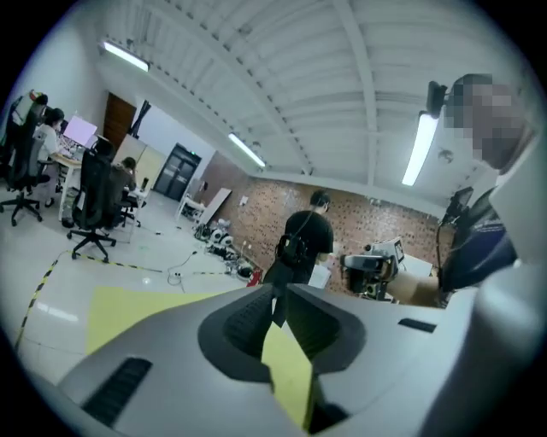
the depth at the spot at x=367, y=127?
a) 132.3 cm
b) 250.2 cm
a) 132.3 cm
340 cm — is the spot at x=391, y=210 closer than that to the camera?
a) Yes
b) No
a) Yes
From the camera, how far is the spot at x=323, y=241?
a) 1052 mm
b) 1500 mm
a) 1052 mm
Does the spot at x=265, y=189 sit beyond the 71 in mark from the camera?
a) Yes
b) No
a) Yes
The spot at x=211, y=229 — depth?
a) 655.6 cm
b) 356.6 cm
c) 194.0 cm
b) 356.6 cm
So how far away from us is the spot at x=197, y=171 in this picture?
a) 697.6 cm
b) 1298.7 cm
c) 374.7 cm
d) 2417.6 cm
a) 697.6 cm
